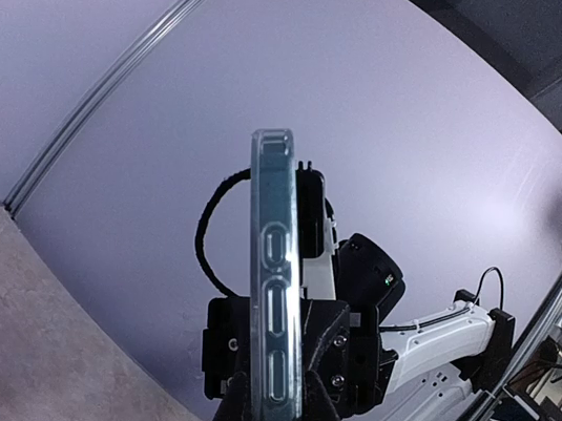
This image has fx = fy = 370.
- Can you tell how far pixel (x=81, y=159) is from the camera?
- about 27.2 inches
- What is the distance between the camera and pixel (x=418, y=334)?
- about 13.8 inches
- Ranking pixel (x=133, y=356) and pixel (x=295, y=406) by distance from the camera, which comes out farther?
- pixel (x=133, y=356)
- how far is pixel (x=295, y=406) from pixel (x=539, y=307) in real life
- about 31.7 inches
- Estimate the true distance between pixel (x=418, y=334) and pixel (x=144, y=113).
- about 24.9 inches
